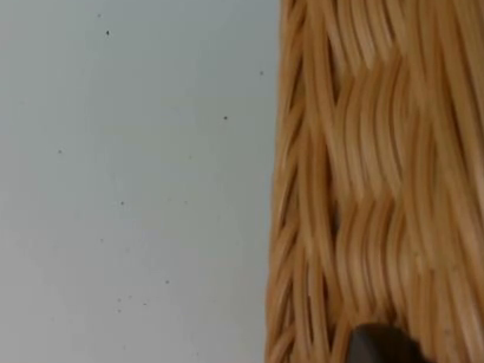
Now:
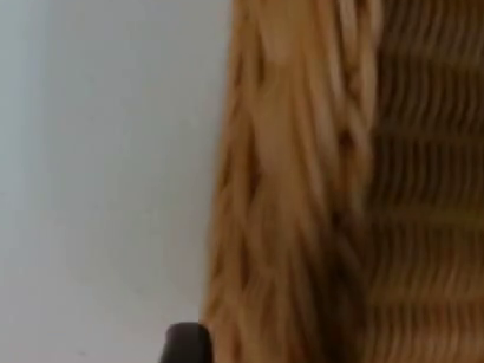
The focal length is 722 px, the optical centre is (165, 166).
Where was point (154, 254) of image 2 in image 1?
out of view
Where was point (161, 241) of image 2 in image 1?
out of view
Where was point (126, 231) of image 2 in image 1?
out of view
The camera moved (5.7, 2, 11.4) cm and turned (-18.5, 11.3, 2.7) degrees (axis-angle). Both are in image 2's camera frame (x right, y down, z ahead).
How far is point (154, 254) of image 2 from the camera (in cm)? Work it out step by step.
Match in image 1: out of view, so can't triangulate
Estimated depth: about 18.7 cm
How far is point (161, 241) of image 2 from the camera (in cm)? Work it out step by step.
Match in image 1: out of view, so can't triangulate
Estimated depth: about 18.7 cm
